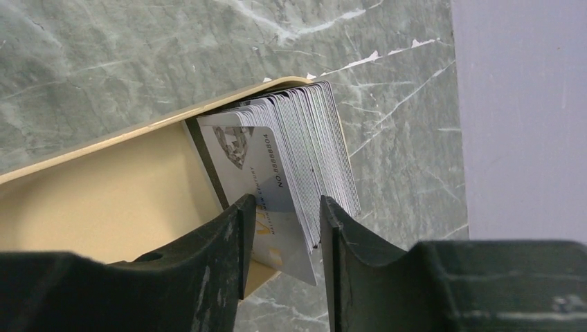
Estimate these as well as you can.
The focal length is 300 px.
**Please estimate how far the surface at (145, 242) lies from the surface at (338, 155). In metres, please. Roughly is fine. Format: JSON**
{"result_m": 0.12}

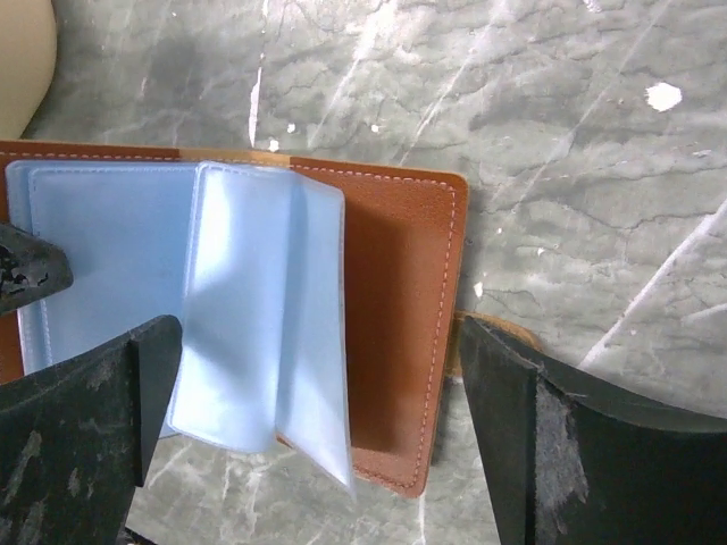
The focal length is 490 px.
**Please estimate how far the surface at (197, 224) lies from the surface at (544, 293). In metres, please. Roughly is fine. Format: JSON**
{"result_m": 0.10}

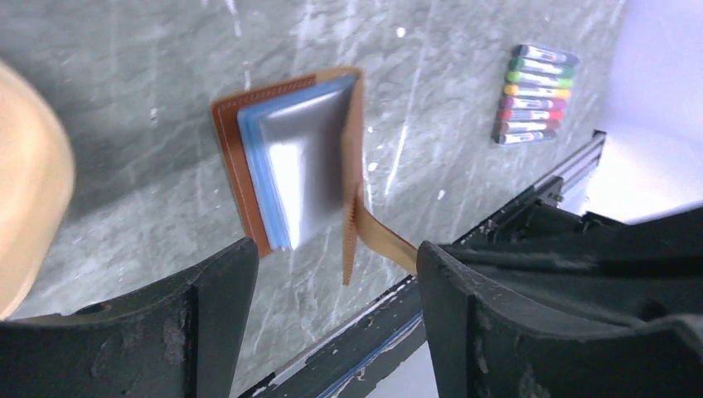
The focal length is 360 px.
**Please estimate how far the surface at (623, 292) lies from the surface at (372, 183). In metres, please. Roughly is fine. Format: JSON**
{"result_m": 0.18}

